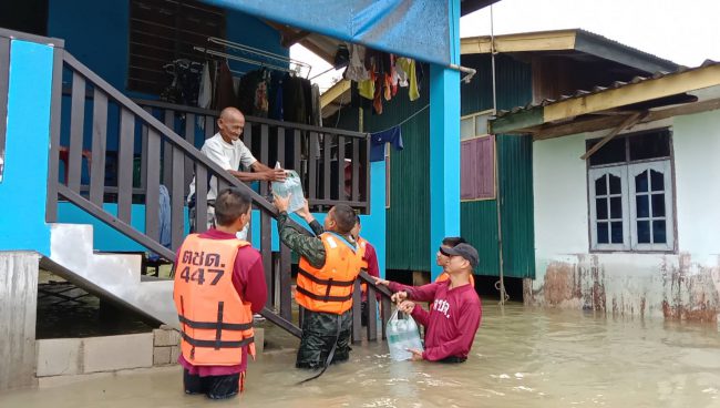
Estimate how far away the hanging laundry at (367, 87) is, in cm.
770.3
